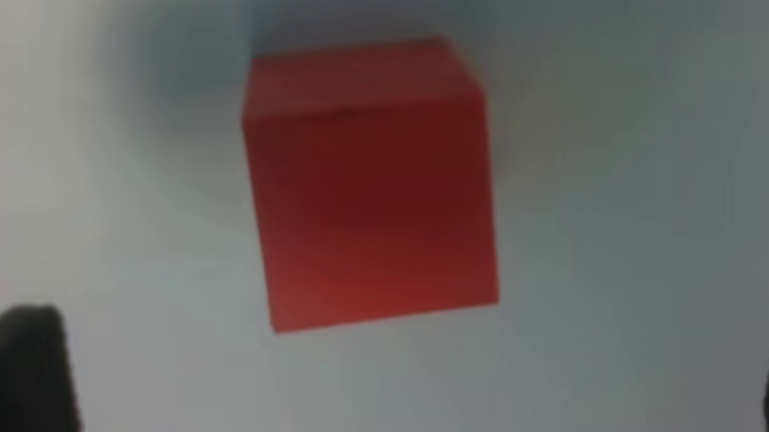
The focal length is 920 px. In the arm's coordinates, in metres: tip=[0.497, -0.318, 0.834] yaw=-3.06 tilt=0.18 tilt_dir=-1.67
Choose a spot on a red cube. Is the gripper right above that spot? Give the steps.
Red cube: at (370, 183)
Spot straight below the gripper: (380, 236)
Offset right in the picture ≈ -0.001 m
Offset up in the picture ≈ 0.010 m
Picture right, in the arm's axes = (cos(yaw), sin(yaw)) = (cos(-3.06), sin(-3.06)) = (-0.997, -0.082)
Picture up, in the arm's axes = (-sin(yaw), cos(yaw)) = (0.082, -0.997)
Move = offset right * picture right + offset up * picture up = -0.001 * (-0.997, -0.082) + 0.010 * (0.082, -0.997) = (0.002, -0.010) m
New position = tip + move = (0.497, -0.318) + (0.002, -0.010) = (0.499, -0.328) m
Length of the move = sqrt(0.002^2 + (-0.010)^2) = 0.010 m
Lined up (within 0.02 m)? 0.010 < 0.02, so yes
